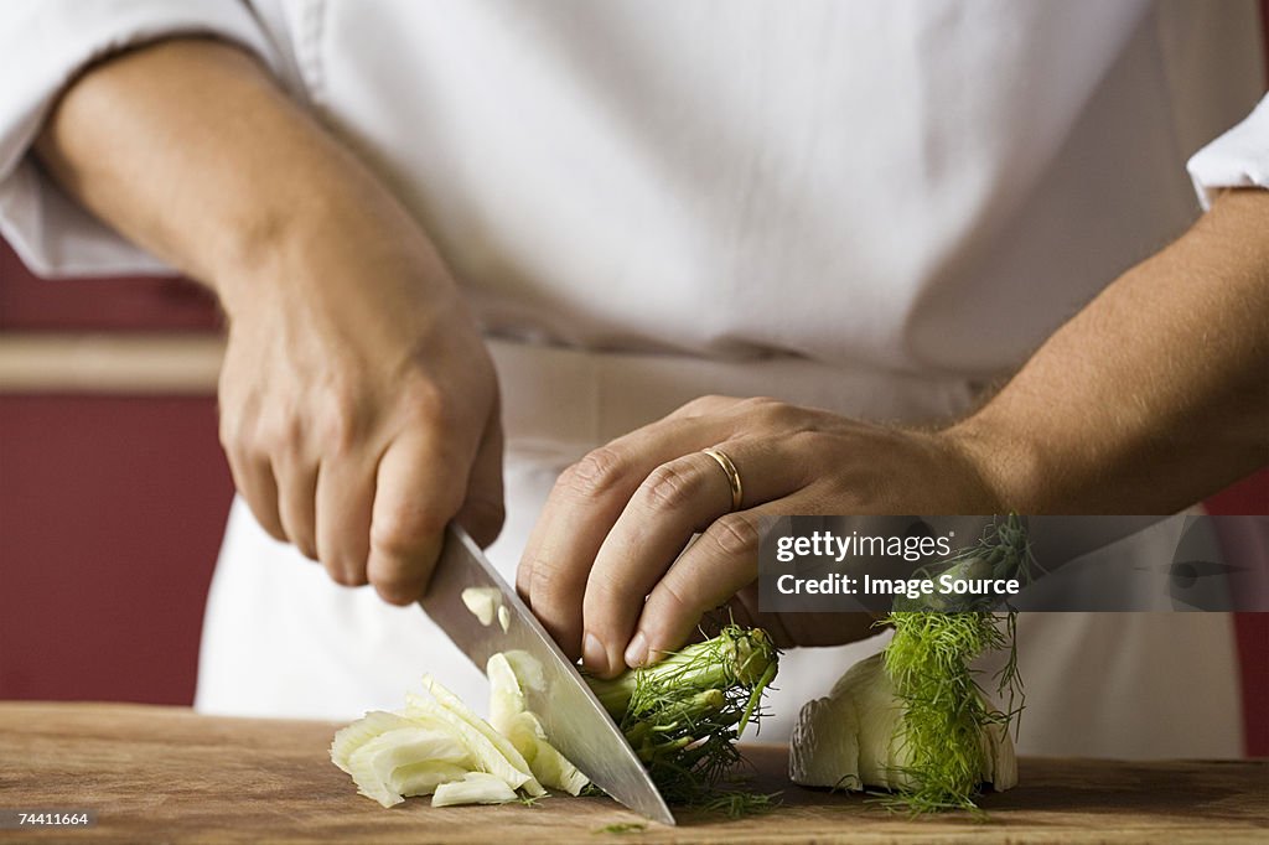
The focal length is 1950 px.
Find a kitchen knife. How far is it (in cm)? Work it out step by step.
Position in the image: (543, 689)
Opposite edges: (441, 551), (666, 824)
Apparent size = √((666 − 441)² + (824 − 551)²) = 354 px
Physical size ≈ 16.0 cm
Depth = focal length × physical size ÷ apparent size = 1950 × 16.0 ÷ 354 = 88.1 cm
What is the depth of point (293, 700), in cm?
121.5
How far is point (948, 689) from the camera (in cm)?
85.5
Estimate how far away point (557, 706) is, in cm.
88.5
